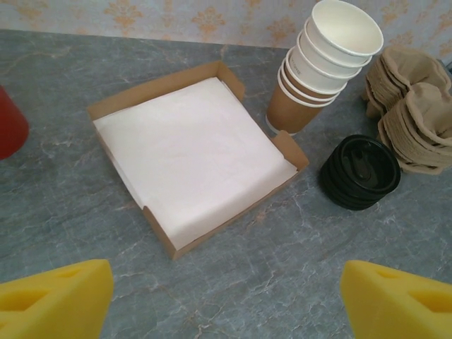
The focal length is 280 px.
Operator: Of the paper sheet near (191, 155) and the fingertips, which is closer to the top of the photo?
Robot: the paper sheet near (191, 155)
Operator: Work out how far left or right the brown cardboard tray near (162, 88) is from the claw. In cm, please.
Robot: left: 9.1
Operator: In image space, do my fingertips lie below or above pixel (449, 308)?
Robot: above
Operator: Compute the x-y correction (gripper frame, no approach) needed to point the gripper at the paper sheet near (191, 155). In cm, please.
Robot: left: 4.6, then down: 6.8
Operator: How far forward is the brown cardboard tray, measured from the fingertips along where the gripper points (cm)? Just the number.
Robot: 33.5
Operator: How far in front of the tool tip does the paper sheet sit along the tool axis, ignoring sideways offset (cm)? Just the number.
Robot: 26.5
